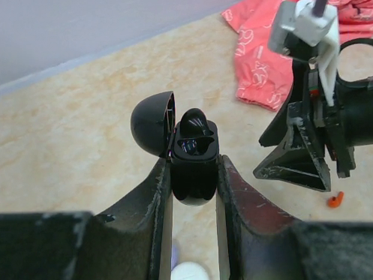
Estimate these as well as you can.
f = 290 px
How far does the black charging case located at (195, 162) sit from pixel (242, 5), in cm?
66.2 cm

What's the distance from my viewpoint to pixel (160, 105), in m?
0.123 m

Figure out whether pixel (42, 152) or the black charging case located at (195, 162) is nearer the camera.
the black charging case located at (195, 162)

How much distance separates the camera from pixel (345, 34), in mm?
598 mm

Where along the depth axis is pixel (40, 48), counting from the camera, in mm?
599 mm

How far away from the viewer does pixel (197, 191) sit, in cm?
12.9 cm

